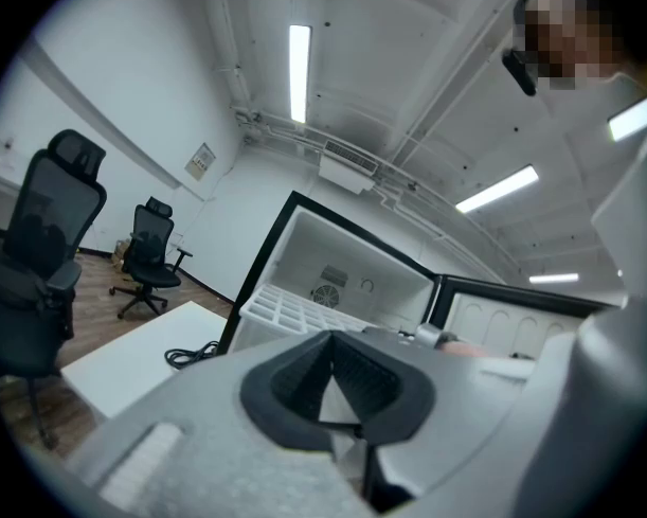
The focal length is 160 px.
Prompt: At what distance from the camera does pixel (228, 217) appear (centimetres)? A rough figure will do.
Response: Approximately 281 cm.

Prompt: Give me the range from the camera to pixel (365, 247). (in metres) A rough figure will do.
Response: Its depth is about 0.34 m.

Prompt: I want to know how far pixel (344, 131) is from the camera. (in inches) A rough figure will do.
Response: About 90 in.

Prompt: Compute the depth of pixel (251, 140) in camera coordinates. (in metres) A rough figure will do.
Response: Looks like 2.86 m.

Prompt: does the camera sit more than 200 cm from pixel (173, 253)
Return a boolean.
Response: True

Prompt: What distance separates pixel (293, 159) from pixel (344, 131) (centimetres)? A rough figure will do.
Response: About 121 cm, straight-line.

